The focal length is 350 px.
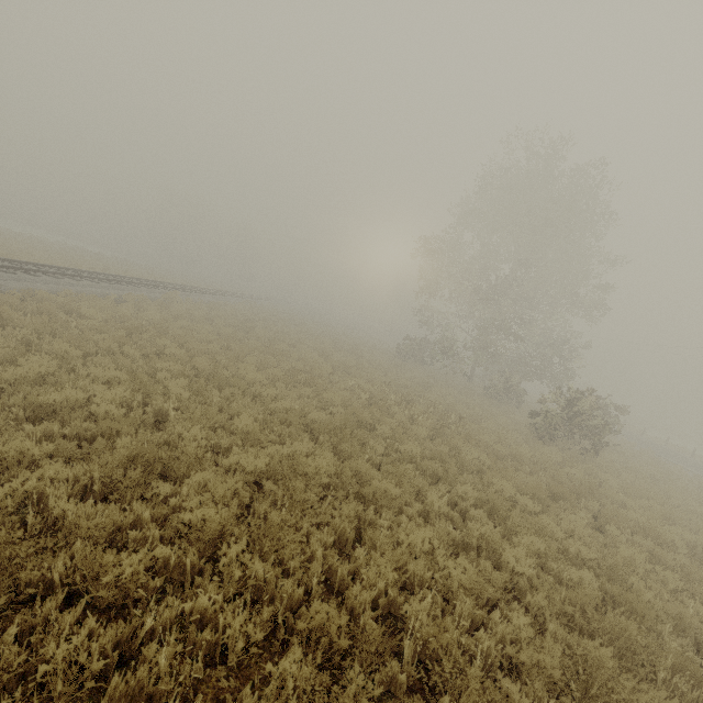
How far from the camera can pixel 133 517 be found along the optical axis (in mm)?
4359

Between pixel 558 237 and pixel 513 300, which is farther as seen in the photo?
pixel 513 300

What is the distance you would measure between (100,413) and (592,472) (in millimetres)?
15281

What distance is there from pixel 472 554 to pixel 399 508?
4.81 ft

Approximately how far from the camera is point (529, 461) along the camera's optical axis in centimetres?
1178

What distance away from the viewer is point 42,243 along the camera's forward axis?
29.8 metres

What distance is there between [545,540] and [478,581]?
279cm

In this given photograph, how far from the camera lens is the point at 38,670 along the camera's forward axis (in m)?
2.45

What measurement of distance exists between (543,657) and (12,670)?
15.9 feet

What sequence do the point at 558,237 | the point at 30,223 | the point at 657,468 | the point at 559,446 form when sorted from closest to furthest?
the point at 559,446, the point at 657,468, the point at 558,237, the point at 30,223

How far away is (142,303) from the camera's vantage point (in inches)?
664

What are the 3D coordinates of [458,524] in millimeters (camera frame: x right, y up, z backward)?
(2035, -3288, -6680)

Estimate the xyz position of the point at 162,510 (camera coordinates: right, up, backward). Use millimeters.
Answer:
(-2468, -2067, -4578)

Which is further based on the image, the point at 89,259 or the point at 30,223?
the point at 30,223

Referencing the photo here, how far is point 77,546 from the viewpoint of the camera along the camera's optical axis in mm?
3668

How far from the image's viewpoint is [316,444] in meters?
8.32

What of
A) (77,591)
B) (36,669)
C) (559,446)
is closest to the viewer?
(36,669)

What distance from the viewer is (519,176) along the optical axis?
29859 millimetres

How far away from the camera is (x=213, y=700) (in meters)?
3.03
